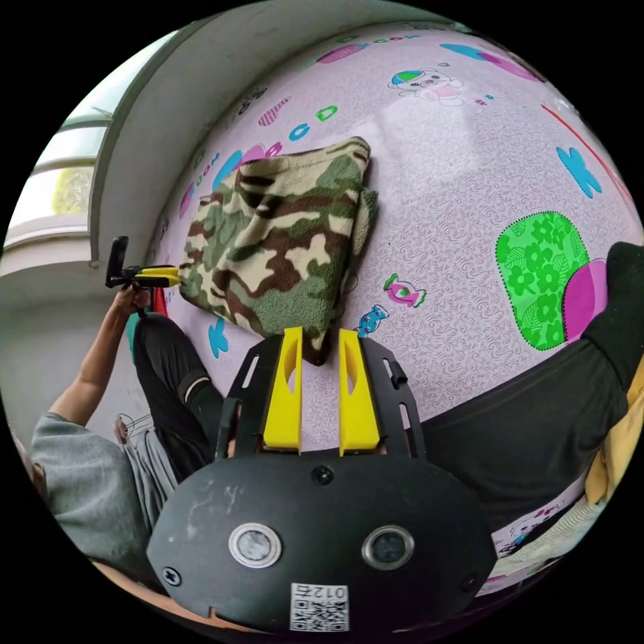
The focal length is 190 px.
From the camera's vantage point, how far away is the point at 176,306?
588 mm

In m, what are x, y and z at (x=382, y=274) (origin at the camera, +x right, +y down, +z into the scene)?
(0.065, -0.061, 0.199)

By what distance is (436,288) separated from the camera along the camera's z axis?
172 millimetres

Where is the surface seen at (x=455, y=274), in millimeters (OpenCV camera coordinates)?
(135, -55, 160)

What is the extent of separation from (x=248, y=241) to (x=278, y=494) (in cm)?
29.1

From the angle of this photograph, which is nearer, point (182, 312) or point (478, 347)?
point (478, 347)

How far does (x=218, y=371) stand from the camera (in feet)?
1.391

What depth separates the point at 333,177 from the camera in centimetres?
18.4

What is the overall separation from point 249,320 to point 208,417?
267mm

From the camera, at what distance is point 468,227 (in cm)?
14.4

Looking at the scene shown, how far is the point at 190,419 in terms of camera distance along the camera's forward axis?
0.395 metres

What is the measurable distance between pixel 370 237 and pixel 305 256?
8.0 cm

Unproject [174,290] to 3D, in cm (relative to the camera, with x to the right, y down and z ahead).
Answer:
(-58.9, -15.0, 59.5)

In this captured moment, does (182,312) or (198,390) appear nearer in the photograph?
(198,390)

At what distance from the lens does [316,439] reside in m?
0.271

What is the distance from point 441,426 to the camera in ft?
0.538

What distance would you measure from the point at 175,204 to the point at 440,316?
111.1 centimetres

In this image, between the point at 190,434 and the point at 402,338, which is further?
the point at 190,434

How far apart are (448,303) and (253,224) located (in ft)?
0.888

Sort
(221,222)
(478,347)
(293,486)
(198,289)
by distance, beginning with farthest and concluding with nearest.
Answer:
(198,289) → (221,222) → (478,347) → (293,486)

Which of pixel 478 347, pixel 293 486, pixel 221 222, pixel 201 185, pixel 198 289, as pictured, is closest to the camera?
pixel 293 486

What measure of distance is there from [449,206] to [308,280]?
181mm

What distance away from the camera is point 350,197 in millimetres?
175
